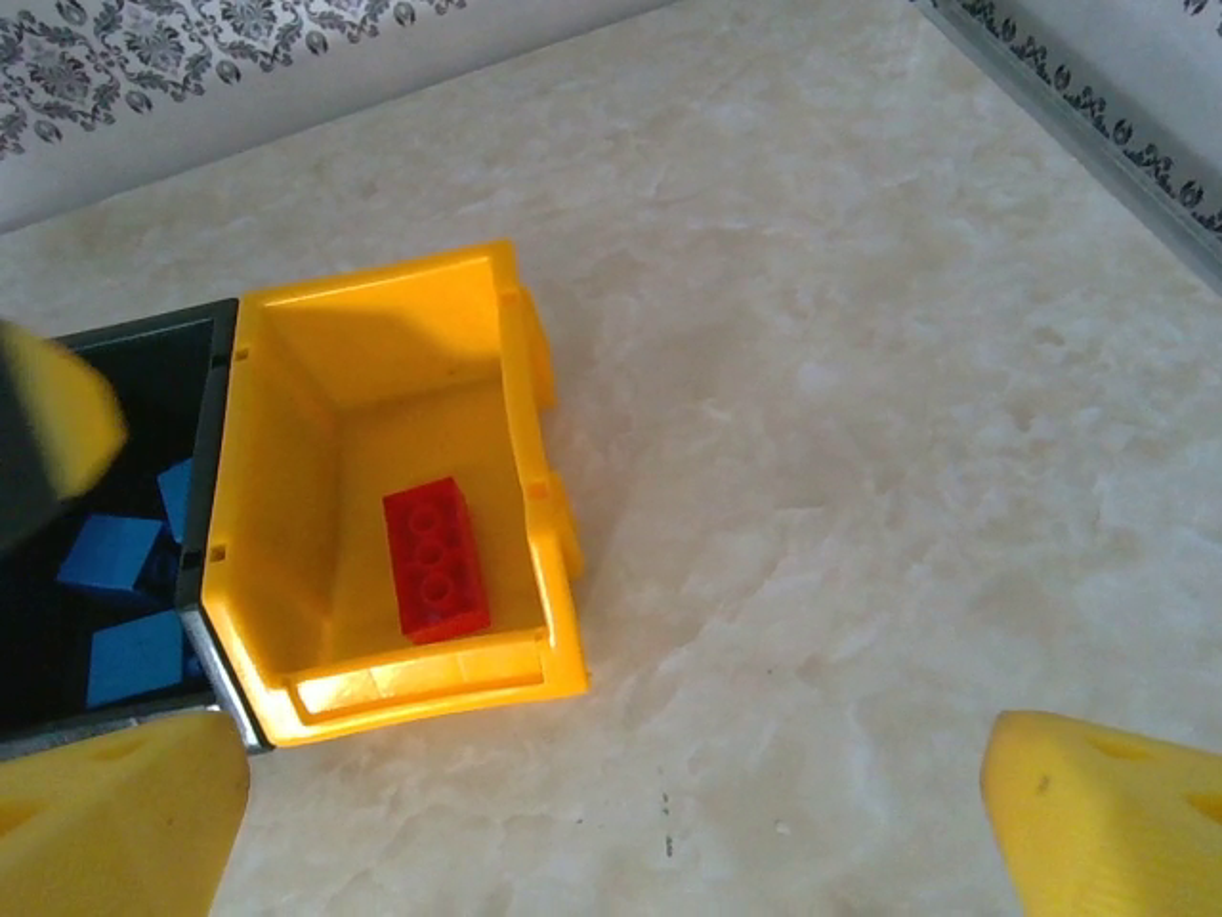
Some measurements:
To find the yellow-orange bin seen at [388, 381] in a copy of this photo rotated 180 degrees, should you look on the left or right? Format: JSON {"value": "right"}
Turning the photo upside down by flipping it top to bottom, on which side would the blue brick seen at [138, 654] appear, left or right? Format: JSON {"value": "left"}
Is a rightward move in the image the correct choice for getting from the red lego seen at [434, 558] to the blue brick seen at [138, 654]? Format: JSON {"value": "no"}
